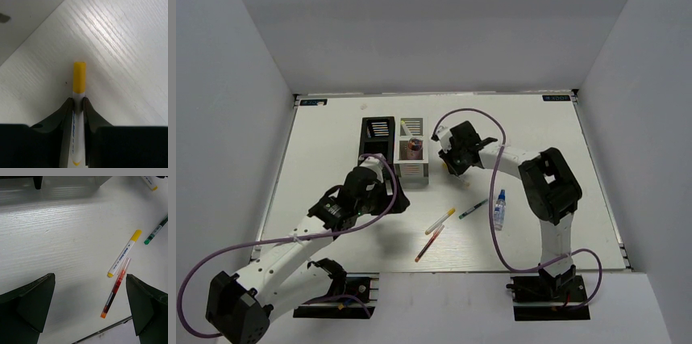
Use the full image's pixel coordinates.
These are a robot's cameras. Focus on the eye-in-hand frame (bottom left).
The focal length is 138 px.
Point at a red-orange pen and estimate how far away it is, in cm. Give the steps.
Pixel: (115, 291)
Edges: (102, 318), (128, 258)
Apparent span = sqrt((128 - 102)^2 + (318 - 258)^2) = 65 px
Real span ≈ 14.1 cm
Depth = focal length * real span / apparent span = 138 * 14.1 / 65 = 29.9 cm
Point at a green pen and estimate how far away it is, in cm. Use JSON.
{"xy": [158, 228], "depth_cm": 32.2}
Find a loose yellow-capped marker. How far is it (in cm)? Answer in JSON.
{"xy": [124, 254], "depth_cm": 29.2}
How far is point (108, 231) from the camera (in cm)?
27.7
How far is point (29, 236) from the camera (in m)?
0.22
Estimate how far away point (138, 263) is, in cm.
31.9
